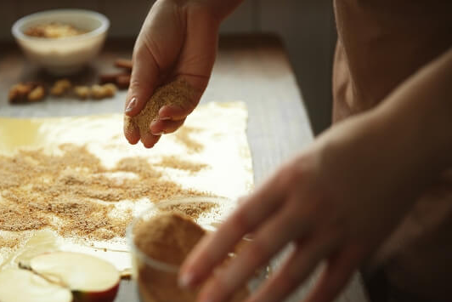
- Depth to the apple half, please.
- 23.0 in.
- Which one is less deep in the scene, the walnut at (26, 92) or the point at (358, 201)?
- The point at (358, 201).
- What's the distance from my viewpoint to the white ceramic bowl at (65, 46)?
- 38.7 in.
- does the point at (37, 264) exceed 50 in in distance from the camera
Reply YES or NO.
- NO.
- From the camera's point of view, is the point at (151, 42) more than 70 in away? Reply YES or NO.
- NO.
